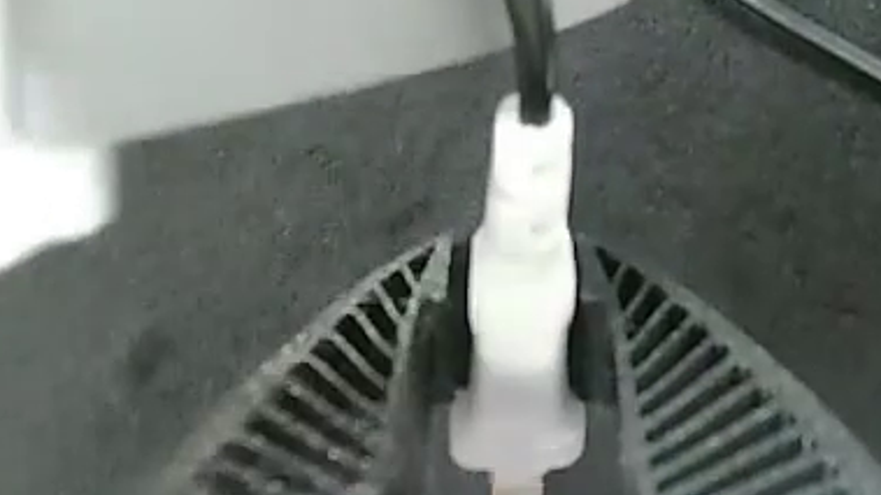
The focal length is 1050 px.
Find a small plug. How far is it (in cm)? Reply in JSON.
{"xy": [517, 384], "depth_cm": 12.2}
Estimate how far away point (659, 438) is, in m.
0.098
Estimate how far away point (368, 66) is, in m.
0.103
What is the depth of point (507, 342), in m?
0.119
